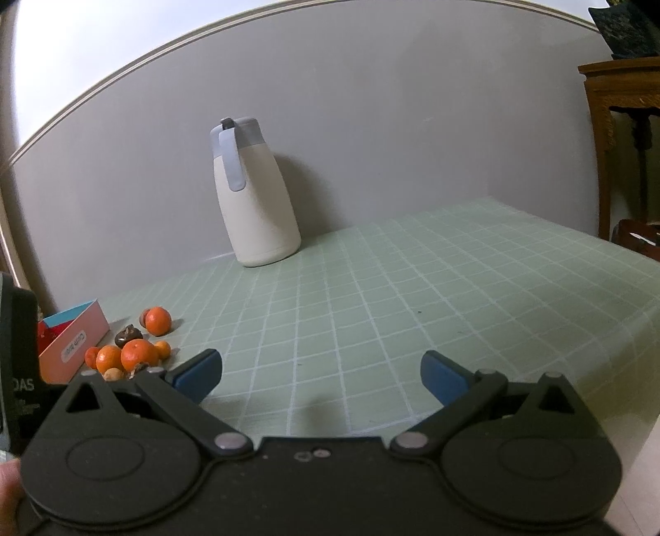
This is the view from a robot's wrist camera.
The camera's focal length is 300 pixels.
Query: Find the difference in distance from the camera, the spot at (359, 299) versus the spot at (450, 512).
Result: About 0.295 meters.
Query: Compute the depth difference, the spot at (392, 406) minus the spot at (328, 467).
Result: About 0.122 meters.
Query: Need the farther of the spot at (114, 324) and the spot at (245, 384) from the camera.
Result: The spot at (114, 324).
